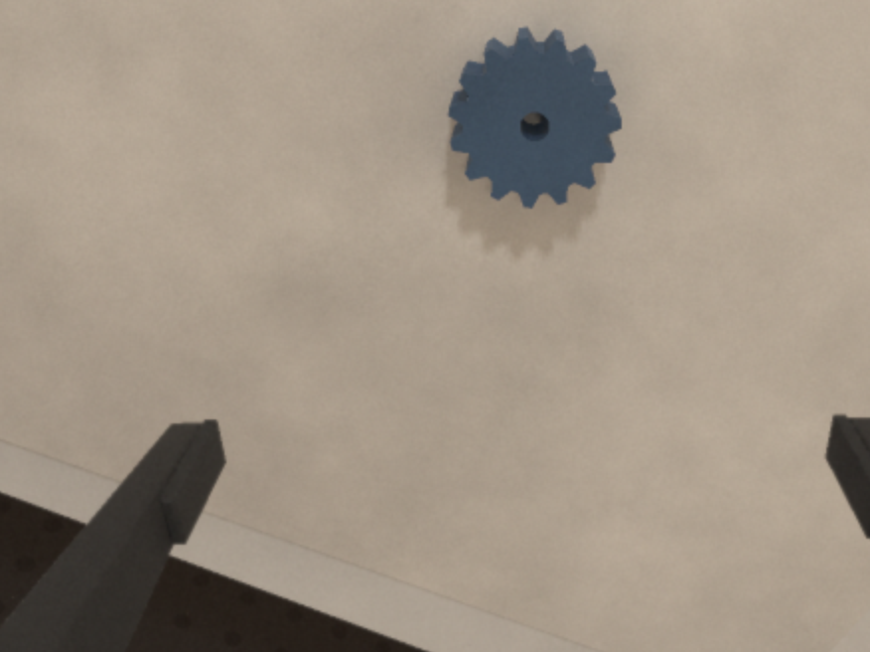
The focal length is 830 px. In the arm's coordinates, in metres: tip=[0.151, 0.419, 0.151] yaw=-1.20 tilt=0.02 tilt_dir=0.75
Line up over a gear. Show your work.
Gear: pixel (541, 144)
Going straight down, the gripper lands at: (525, 144)
Gap right in the picture ≈ 0.005 m
Gap up in the picture ≈ 0.000 m
Picture right, in the arm's axes = (cos(yaw), sin(yaw)) = (cos(-1.20), sin(-1.20)) = (0.362, -0.932)
Picture up, in the arm's axes = (-sin(yaw), cos(yaw)) = (0.932, 0.362)
Move = gap right × picture right + gap up × picture up = 0.005 × (0.362, -0.932) + 0.000 × (0.932, 0.362) = (0.002, -0.005) m
New position = tip + move = (0.151, 0.419) + (0.002, -0.005) = (0.153, 0.414) m
Distance to move = √(0.002² + (-0.005)²) = 0.005 m
Lined up to begin with (within 0.02 m)? 0.005 < 0.02, so yes
